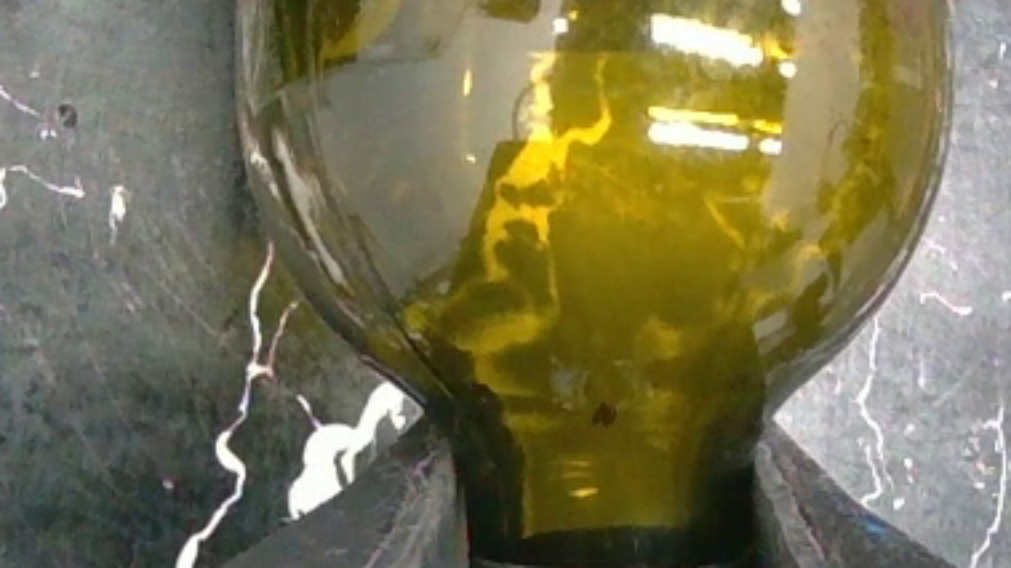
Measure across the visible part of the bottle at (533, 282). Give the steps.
Actual size ≈ 5.6 cm
Endpoints: (302, 282), (889, 282)
Size in pixels = 889 − 302 = 587 px
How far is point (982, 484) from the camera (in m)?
0.266
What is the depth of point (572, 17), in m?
0.093
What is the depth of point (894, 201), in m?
0.110
